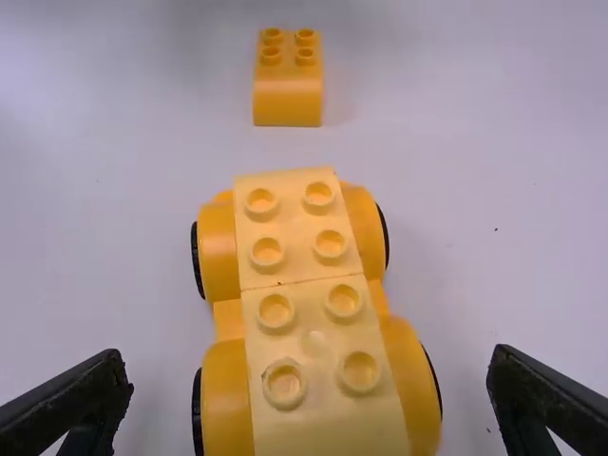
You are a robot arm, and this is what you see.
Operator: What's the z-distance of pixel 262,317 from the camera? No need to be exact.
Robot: about 0.08 metres
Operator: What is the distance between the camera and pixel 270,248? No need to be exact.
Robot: about 0.10 metres
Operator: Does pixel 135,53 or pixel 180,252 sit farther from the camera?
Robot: pixel 135,53
